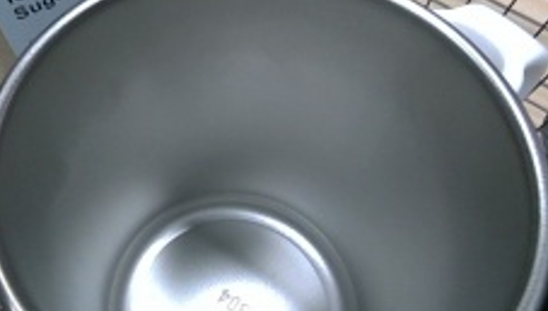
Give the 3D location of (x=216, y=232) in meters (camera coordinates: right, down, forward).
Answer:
(-0.015, 0.019, 0.130)

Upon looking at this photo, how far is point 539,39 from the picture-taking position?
0.967 ft

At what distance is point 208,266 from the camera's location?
12.5cm

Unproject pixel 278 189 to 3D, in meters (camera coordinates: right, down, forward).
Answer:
(0.001, 0.008, 0.129)

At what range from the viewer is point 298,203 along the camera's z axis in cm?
12.9

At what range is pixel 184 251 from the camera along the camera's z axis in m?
0.126

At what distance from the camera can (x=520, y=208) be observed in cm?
8.5

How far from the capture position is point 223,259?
0.126m

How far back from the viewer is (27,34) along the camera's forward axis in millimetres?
139

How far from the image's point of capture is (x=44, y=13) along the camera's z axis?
0.448 ft

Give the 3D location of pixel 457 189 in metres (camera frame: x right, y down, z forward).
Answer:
(0.031, 0.006, 0.097)

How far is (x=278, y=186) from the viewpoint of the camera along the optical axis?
0.422ft
